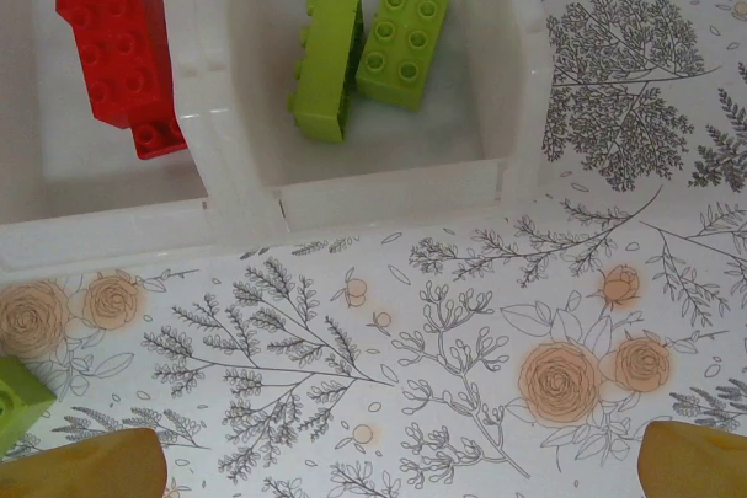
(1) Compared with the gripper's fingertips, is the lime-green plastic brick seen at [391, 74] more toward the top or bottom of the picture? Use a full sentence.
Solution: The lime-green plastic brick seen at [391, 74] is closer to the top edge than the gripper's fingertips.
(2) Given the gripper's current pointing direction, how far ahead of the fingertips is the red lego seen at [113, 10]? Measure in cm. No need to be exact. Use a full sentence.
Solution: The approach-axis offset between the TCP and the red lego seen at [113, 10] is 16 cm.
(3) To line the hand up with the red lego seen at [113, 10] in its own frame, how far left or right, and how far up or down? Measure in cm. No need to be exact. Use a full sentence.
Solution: To center the red lego seen at [113, 10] on the tool axis, the gripper moves 12 cm to the left and 9 cm up.
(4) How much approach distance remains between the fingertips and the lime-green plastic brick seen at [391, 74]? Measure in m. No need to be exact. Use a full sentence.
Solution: Measured along the approach axis, the fingertips are short of the lime-green plastic brick seen at [391, 74] by 0.17 m.
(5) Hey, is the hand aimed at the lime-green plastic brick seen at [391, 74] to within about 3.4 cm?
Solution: No.
